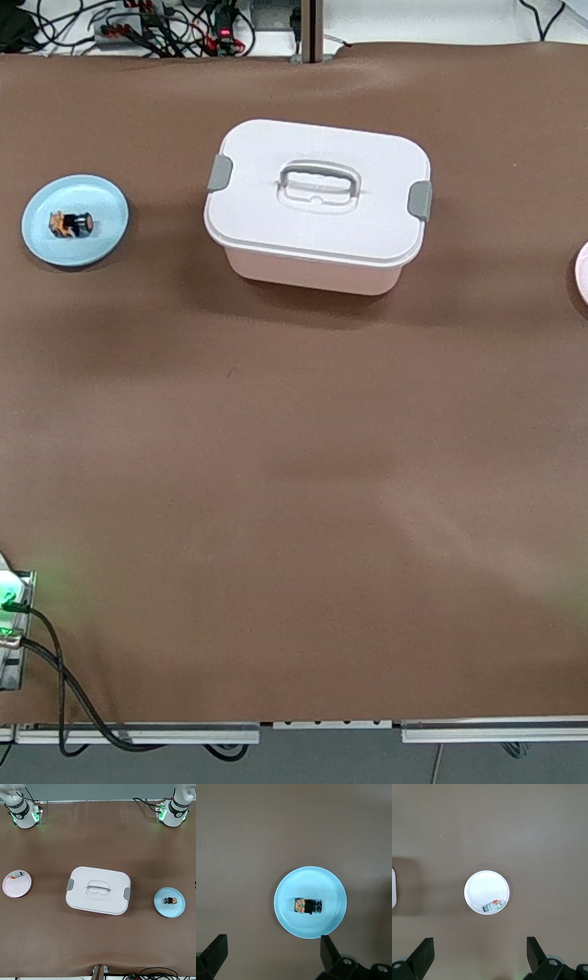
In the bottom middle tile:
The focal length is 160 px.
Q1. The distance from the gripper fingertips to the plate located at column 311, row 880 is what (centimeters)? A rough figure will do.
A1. 27

